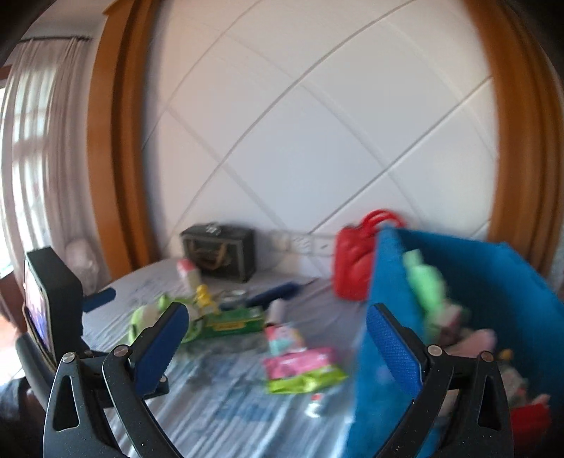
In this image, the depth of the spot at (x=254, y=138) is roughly 70.3cm.
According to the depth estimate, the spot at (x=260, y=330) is 56.1cm from the camera.
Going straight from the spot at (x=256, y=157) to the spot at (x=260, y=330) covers 56.3cm.
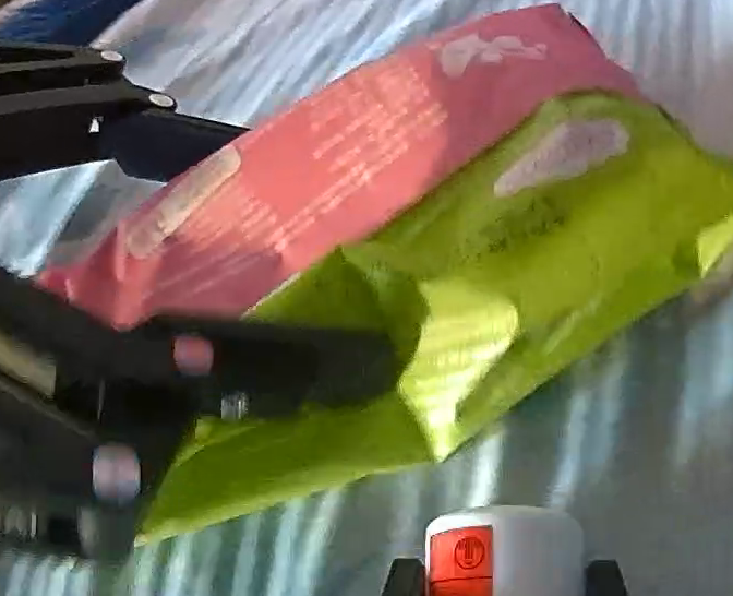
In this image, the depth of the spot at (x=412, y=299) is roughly 12.6cm.
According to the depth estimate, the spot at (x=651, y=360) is 14.2cm from the camera.
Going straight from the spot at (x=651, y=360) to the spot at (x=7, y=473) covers 13.0cm.
